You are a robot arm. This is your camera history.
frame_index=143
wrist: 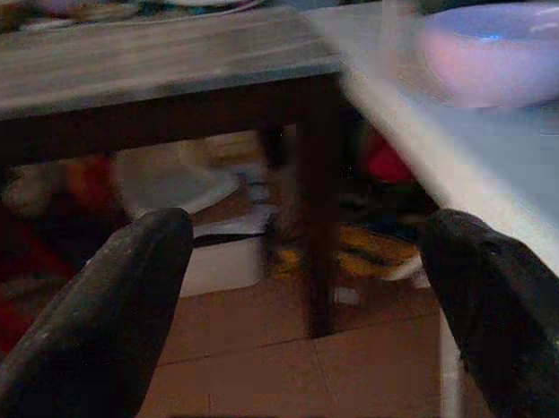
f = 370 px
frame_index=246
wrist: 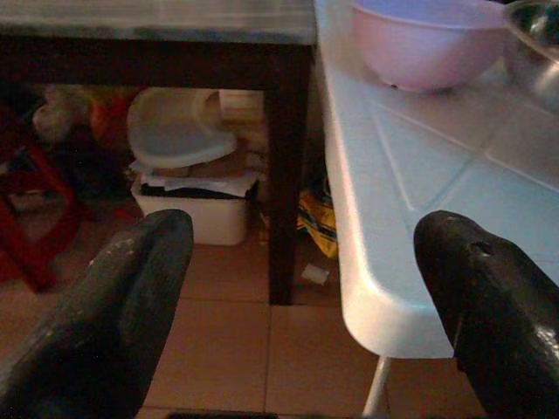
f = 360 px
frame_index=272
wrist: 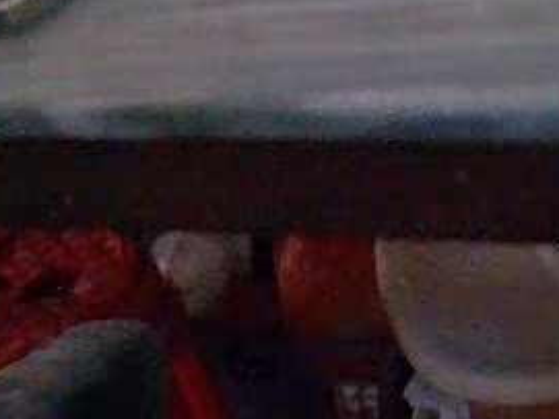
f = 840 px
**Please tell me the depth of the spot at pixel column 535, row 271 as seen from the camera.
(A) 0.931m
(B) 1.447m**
A

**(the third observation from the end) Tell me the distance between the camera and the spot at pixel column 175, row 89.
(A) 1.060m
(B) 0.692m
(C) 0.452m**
C

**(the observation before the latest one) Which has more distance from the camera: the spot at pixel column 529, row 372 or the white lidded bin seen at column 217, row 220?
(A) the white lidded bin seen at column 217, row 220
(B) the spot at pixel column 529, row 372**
A

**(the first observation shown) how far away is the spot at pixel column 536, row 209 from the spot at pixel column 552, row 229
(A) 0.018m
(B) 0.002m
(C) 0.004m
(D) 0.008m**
A

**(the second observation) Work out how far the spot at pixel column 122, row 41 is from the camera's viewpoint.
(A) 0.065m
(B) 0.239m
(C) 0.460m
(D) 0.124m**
C

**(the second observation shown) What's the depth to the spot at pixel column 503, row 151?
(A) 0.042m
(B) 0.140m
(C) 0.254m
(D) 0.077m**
C

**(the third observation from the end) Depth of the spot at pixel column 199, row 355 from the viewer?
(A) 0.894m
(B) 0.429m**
A

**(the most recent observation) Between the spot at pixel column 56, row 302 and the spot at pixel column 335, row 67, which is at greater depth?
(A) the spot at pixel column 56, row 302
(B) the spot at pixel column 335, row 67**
A

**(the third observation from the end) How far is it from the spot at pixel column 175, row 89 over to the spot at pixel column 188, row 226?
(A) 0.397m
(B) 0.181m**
A

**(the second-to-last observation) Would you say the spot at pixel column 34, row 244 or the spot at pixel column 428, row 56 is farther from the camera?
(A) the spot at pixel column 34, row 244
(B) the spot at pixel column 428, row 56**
A

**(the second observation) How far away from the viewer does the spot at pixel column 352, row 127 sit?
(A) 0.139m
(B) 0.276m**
B

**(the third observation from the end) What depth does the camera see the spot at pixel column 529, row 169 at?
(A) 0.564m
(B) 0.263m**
B

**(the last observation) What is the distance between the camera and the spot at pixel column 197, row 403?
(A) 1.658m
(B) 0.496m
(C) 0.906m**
C

